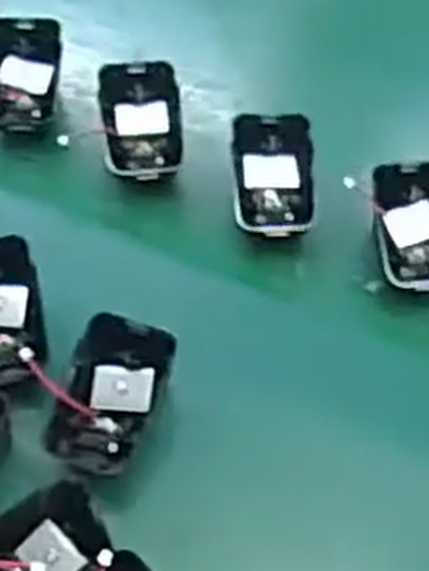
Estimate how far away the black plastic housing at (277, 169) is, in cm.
57.5
